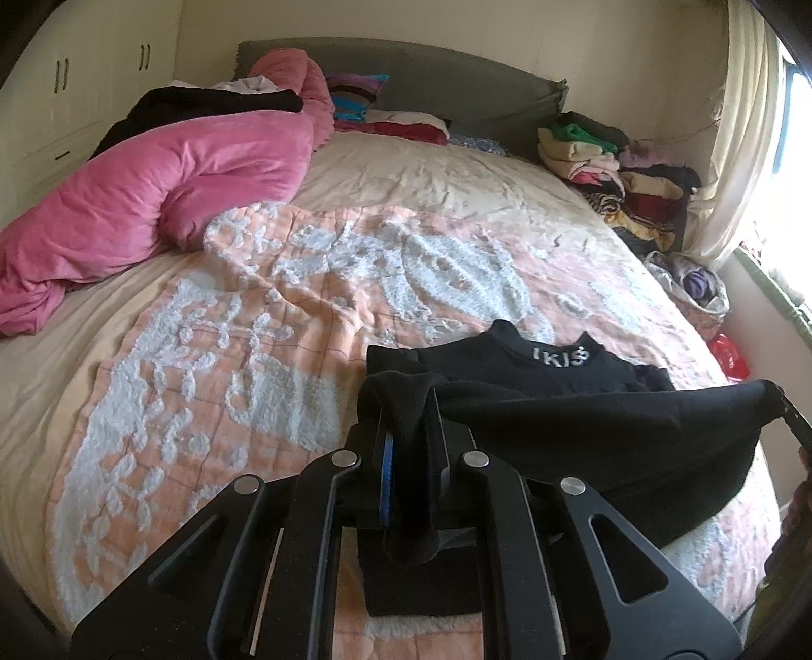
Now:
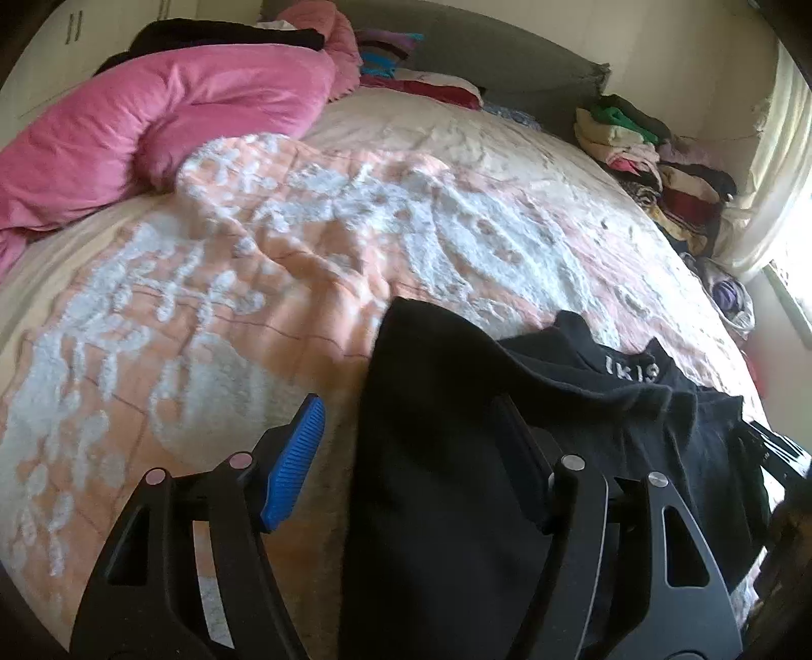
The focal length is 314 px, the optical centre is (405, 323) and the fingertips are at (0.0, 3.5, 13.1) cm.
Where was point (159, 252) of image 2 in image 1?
[205, 301]
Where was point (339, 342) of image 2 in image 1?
[345, 352]
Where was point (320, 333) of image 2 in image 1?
[333, 347]
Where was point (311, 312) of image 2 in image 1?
[325, 335]
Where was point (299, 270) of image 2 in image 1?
[312, 310]
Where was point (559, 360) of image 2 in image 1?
[490, 352]
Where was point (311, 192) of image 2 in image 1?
[310, 249]
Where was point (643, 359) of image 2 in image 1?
[571, 347]
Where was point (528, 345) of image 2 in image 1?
[467, 345]
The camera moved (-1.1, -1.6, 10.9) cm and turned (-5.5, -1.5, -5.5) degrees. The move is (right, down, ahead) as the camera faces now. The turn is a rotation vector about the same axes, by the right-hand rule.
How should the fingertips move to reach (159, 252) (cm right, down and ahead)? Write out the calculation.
In image 1: (205, 301)
Lens distortion: too large to triangulate
Estimated depth ≈ 19.0 cm
Right of the camera ≈ -19.8 cm
Down from the camera ≈ -5.7 cm
Offset = (right, down, depth) - fingertips = (-19.8, -5.7, 19.0) - (0.0, 3.5, 13.1) = (-19.8, -9.2, 5.9) cm
Between the fingers? no
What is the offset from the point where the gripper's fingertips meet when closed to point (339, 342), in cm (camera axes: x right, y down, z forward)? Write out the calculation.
In image 1: (345, 352)
Lens distortion: small
Without the rotation = (345, 352) rotated by (5.5, 1.5, 5.5) degrees = (353, 316)
Shift in y = 316 - 342 = -26 px
Pixels from centre = 316 - 323 = -7 px
Depth = (focal length × move down - pixels from centre × move ahead) / shift = (314 × (-1.6) - (-7) × 10.9) / (-26) = (-502.4 - (-76.3)) / (-26) = -426.1 / (-26) = 16.4 cm
Right of the camera = (x - centre x) × depth / focal length = (339 - 405) × 16.4 / 314 = -3.4 cm
Down from the camera = (y - centre y) × depth / focal length = (342 - 323) × 16.4 / 314 = 1.0 cm
Offset = (right, down, depth) - fingertips = (-3.4, 1.0, 16.4) - (0.0, 3.5, 13.1) = (-3.4, -2.5, 3.3) cm
Between the fingers? no
